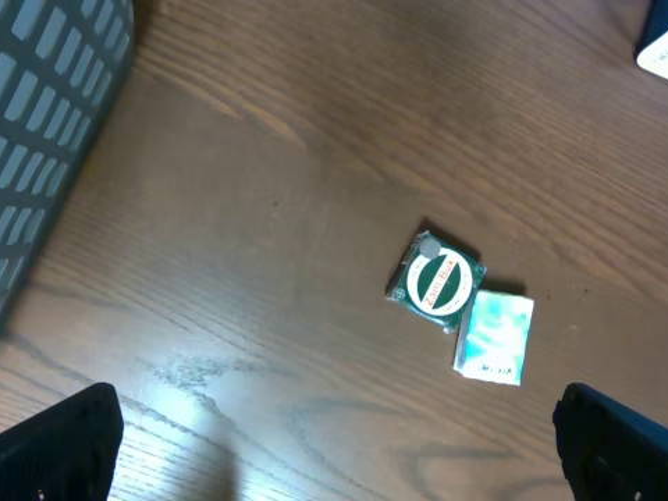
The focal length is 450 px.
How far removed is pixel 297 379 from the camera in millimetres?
387

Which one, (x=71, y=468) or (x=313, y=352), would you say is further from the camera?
(x=313, y=352)

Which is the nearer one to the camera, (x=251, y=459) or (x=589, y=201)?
(x=251, y=459)

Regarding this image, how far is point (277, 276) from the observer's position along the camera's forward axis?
0.386 m

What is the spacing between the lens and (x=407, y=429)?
0.397m

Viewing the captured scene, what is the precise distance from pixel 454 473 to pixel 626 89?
1.289 feet

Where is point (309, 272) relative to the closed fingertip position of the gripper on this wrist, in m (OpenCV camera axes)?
(-0.020, -0.015, 0.294)

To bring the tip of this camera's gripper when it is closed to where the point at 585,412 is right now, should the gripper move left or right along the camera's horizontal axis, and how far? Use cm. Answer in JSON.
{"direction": "right", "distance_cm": 4.7}

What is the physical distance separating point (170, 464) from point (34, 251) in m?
0.204

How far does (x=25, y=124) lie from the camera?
0.809ft

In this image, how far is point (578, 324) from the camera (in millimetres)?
417

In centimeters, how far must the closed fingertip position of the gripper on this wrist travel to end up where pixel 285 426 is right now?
31.5

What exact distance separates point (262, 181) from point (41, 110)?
0.169 meters

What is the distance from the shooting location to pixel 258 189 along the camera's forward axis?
0.385 meters

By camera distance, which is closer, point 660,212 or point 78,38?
point 78,38

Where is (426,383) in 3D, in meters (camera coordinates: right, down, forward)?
(0.082, 0.118, 0.399)

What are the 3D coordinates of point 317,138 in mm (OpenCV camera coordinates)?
(-14, -97, 391)

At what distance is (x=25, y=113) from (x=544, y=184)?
1.312 ft

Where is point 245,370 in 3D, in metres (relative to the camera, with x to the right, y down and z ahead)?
(-0.075, 0.102, 0.382)

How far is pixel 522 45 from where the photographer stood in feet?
1.358

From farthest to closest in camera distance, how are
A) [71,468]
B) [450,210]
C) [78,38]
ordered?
[450,210], [78,38], [71,468]

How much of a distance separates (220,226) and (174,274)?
0.055m

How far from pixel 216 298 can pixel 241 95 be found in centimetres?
17.4

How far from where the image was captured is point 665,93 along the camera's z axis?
43.0cm

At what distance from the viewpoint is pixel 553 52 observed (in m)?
0.417

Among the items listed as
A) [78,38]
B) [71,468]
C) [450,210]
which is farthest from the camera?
[450,210]

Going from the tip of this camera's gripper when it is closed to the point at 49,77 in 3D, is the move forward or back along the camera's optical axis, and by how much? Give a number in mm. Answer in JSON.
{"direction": "forward", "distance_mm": 153}
